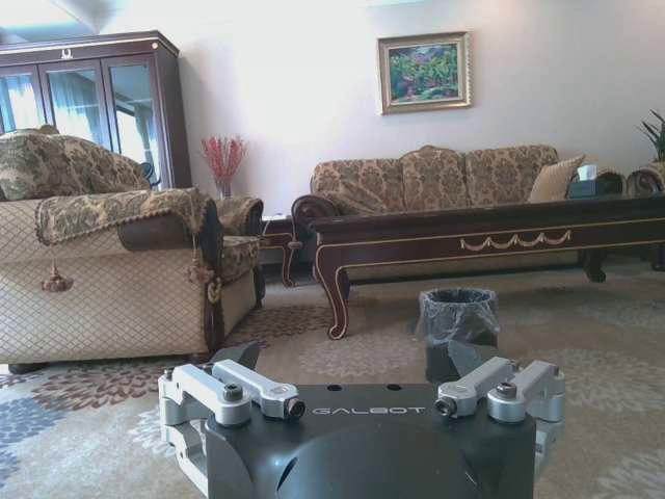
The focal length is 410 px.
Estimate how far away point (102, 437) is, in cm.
108.3
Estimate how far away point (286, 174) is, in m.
3.74
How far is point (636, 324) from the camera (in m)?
1.61
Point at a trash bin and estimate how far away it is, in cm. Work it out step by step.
Location: (460, 314)
Opposite edges: (421, 336), (498, 332)
Apparent span = √((498 − 421)² + (336 − 332)²) = 77 px
Actual span ≈ 21.6 cm
Depth = focal length × actual span / apparent span = 410 × 21.6 / 77 = 115.0 cm
